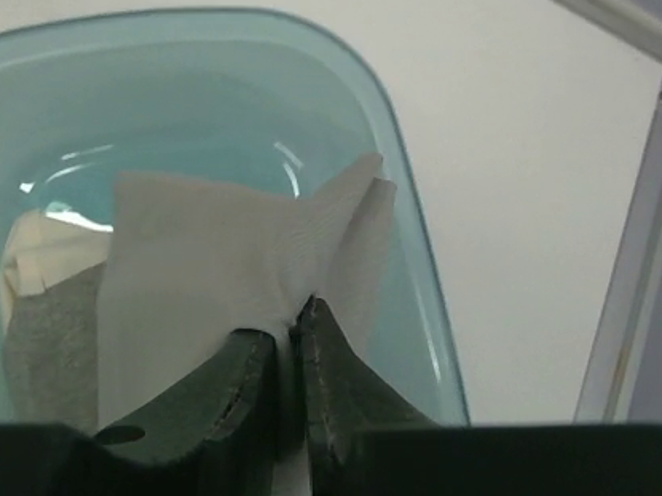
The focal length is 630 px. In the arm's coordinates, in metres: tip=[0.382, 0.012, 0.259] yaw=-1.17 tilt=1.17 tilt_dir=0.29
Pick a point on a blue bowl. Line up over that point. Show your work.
Blue bowl: at (29, 120)
Spot straight below the gripper: (207, 376)
Error right in the image ≈ -0.101 m
Error up in the image ≈ 0.128 m
Image right, in the arm's axes = (cos(yaw), sin(yaw)) = (cos(-1.17), sin(-1.17)) = (0.390, -0.921)
Image up, in the arm's axes = (-sin(yaw), cos(yaw)) = (0.921, 0.390)
Move = error right × image right + error up × image up = -0.101 × (0.390, -0.921) + 0.128 × (0.921, 0.390) = (0.078, 0.143) m
New position = tip + move = (0.382, 0.012) + (0.078, 0.143) = (0.460, 0.155) m
Distance to move = √(0.078² + 0.143²) = 0.163 m
Lined up already (within 0.02 m)? 0.163 ≥ 0.02, so no
